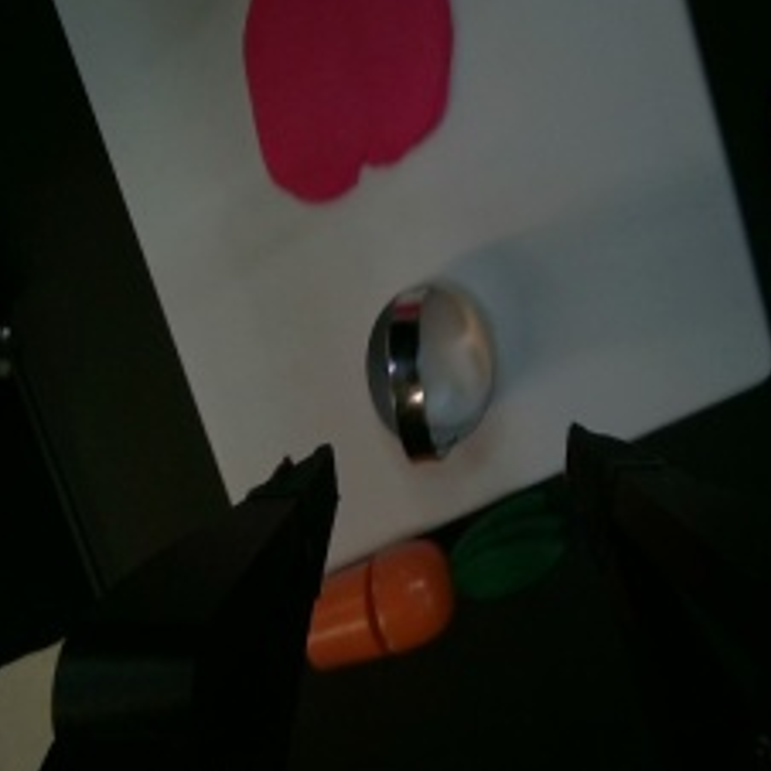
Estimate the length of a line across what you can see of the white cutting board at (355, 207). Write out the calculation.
Physical size ~ 27.3 cm
Edges: (153, 279), (704, 85)
Size in the image = sqrt((704 - 153)**2 + (279 - 85)**2) = 584 px
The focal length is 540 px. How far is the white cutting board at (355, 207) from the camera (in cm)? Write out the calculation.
Distance from the camera = focal length * physical size / size in the image = 540 * 27.3 / 584 = 25.2 cm
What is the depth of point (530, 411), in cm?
25.6
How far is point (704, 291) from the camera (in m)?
0.232
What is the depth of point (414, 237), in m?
0.254
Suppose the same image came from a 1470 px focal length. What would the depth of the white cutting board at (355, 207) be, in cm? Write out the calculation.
Distance from the camera = focal length * physical size / size in the image = 1470 * 27.3 / 584 = 68.7 cm
